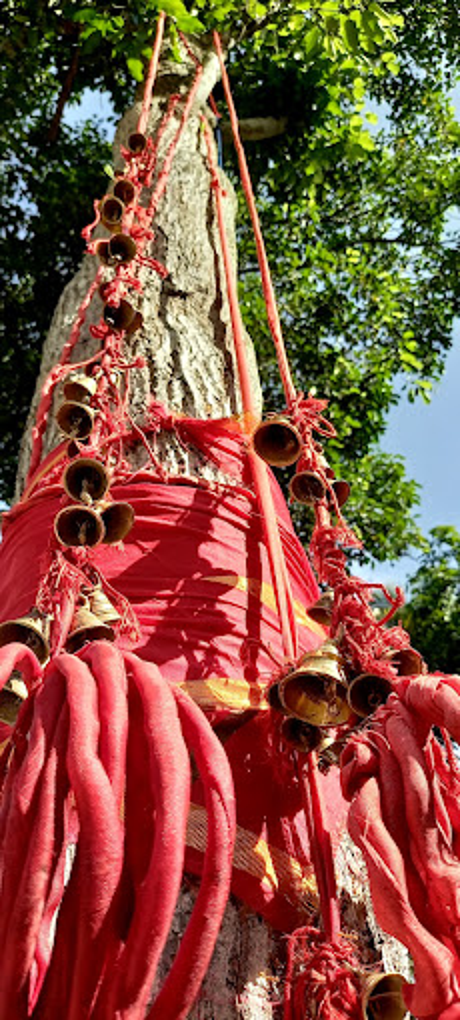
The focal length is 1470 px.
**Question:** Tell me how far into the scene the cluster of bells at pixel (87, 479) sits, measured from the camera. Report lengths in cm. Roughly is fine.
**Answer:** 218 cm, roughly.

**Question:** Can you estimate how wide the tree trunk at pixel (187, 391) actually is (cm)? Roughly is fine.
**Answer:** Close to 53 cm.

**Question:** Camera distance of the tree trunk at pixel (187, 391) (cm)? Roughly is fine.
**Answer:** Roughly 289 cm.

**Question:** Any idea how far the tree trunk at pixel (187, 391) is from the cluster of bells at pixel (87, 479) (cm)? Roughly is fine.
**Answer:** Roughly 75 cm in a straight line.

